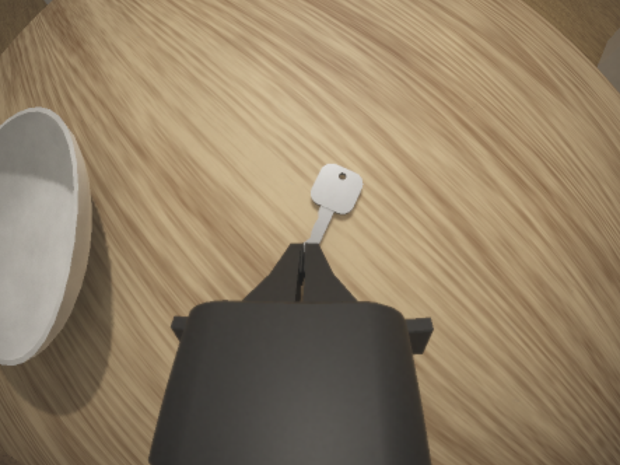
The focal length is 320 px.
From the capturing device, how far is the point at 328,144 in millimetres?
163

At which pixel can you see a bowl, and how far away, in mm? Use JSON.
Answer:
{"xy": [27, 236], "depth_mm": 159}

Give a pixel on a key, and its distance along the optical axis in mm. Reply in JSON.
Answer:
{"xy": [333, 196], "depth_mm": 154}

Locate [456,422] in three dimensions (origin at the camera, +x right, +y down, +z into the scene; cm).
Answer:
(7.6, 10.2, 13.5)

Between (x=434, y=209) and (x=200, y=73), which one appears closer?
(x=434, y=209)

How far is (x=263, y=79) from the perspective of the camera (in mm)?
172

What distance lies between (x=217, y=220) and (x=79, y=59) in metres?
0.202

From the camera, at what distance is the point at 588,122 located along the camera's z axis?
6.26 inches

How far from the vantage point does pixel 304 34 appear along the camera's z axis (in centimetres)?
17.7

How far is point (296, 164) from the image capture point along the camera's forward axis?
16.1 centimetres

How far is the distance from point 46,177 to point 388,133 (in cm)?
22.4

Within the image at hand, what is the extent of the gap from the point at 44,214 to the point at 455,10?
32.6cm

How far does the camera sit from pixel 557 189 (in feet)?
0.500

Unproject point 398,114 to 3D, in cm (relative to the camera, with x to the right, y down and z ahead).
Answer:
(4.9, -6.6, 16.4)

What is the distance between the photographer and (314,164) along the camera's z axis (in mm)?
161

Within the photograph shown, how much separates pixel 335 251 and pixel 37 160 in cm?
20.9

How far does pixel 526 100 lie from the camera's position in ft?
0.536
